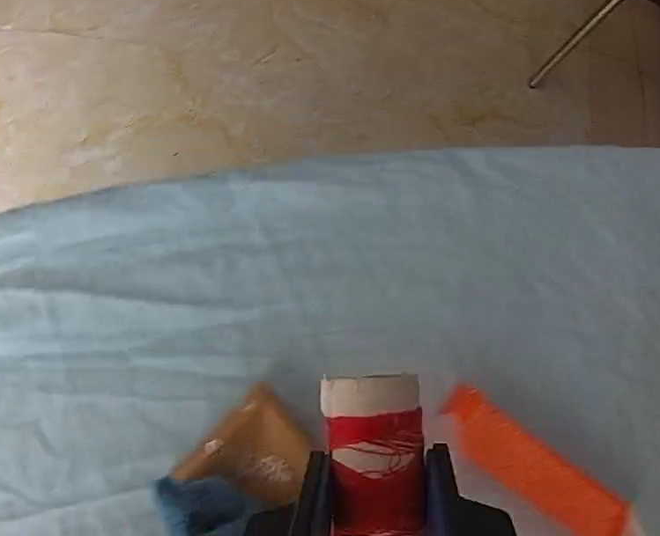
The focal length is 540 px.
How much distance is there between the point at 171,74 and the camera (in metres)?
1.158

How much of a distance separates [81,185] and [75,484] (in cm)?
98.0

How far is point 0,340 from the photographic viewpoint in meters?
0.203

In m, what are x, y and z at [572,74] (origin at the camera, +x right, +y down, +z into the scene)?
(0.643, -0.549, 1.312)

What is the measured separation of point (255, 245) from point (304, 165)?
45 mm

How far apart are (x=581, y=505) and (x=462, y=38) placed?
4.412ft

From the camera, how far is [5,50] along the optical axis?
1.158 meters

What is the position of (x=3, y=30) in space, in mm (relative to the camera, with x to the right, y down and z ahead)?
(-896, -674, 1186)

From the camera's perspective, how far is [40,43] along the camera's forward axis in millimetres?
1172

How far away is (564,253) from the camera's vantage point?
0.811 feet

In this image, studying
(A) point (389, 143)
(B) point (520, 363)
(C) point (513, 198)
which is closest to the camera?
(B) point (520, 363)

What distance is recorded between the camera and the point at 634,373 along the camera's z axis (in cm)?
22.8

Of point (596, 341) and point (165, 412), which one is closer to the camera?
point (165, 412)

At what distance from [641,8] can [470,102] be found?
97.2cm

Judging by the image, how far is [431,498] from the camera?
0.329 feet

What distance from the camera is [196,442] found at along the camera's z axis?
0.648ft

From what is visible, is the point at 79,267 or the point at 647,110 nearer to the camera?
the point at 79,267

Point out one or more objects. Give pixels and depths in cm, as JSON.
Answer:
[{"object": "blue scrap", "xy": [202, 513], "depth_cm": 16.0}, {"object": "brown wrapper", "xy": [250, 438], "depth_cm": 18.9}, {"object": "light blue cloth", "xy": [109, 313], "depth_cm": 21.2}, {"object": "orange packet", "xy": [541, 482], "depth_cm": 18.4}]
